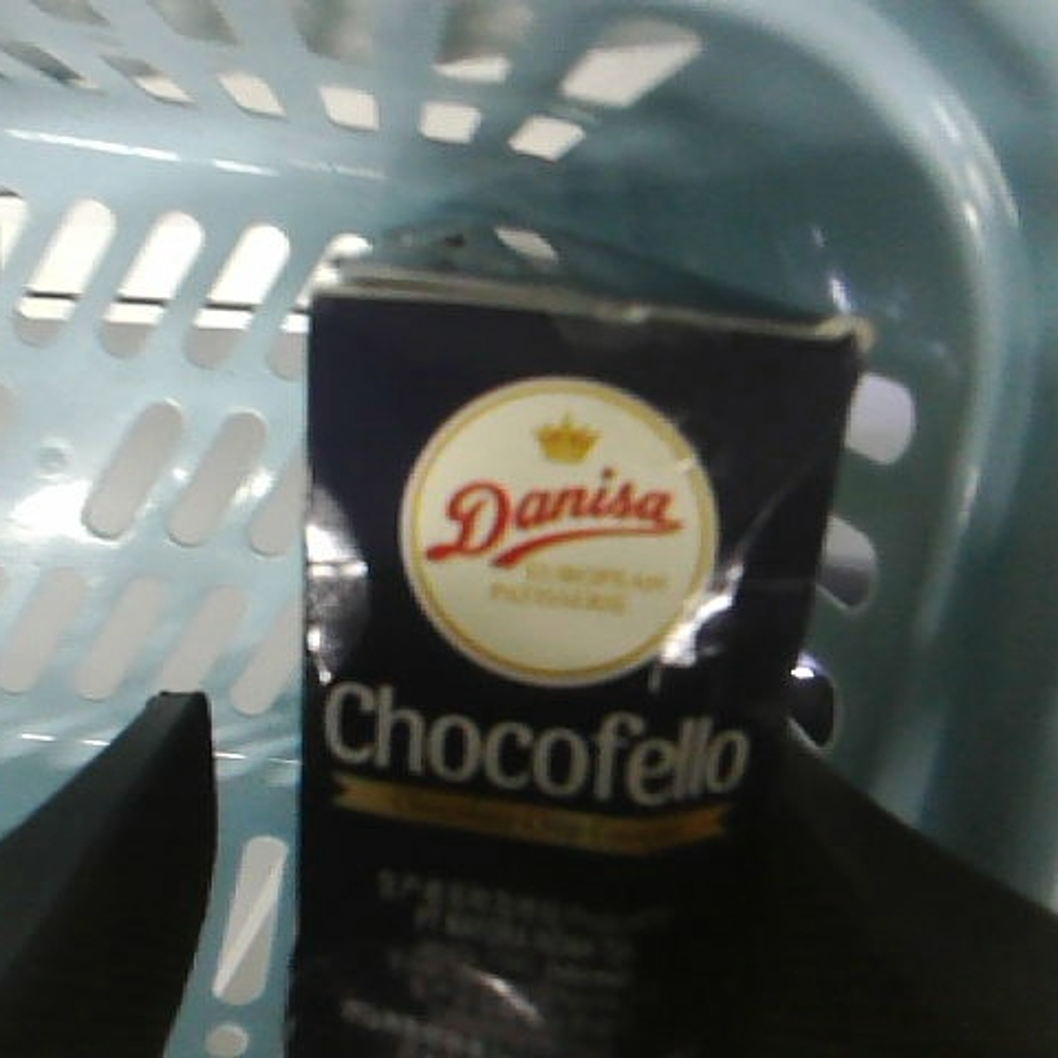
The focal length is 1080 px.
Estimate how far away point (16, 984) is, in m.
0.066
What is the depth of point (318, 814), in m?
0.094
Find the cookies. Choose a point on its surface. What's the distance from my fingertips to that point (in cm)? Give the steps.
Where the fingertips would meet: at (434, 766), depth ~ 12.0 cm
Cookies: at (549, 664), depth ~ 8.7 cm
Forward = object depth - fingertip depth = 8.7 - 12.0 = -3.3 cm
Right of the fingertips ~ 0.9 cm
Down from the fingertips ~ -1.7 cm
Distance = sqrt(forward**2 + right**2 + down**2) = sqrt((-3.3)**2 + 0.9**2 + (-1.7)**2) = 3.8 cm
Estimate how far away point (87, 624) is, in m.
0.242
